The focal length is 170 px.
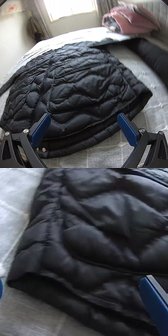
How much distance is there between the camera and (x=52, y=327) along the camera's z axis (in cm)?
12.8

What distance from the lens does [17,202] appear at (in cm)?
18.0

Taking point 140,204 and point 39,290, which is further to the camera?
point 140,204

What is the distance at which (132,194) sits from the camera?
0.591 ft

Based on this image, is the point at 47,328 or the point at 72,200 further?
the point at 72,200

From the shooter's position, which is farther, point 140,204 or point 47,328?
point 140,204

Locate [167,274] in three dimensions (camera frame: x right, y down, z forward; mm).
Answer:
(82, 24, 150)

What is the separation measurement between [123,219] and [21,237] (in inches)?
4.00

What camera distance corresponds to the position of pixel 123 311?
0.137 meters

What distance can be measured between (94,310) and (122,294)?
0.028m

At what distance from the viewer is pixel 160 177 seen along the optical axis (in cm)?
21.2

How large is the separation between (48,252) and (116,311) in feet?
0.256

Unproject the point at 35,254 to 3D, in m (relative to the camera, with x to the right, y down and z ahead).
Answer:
(-0.041, 0.002, 0.137)

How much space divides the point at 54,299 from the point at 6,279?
0.046m

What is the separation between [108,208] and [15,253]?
0.104 meters

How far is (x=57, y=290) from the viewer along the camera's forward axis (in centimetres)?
13.7

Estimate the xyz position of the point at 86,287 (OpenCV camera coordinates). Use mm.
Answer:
(2, 30, 138)

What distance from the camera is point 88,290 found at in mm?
138

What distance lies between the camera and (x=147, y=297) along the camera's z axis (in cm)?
10.3

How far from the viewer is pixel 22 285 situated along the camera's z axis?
5.31 inches

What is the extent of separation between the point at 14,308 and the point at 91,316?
6.6cm
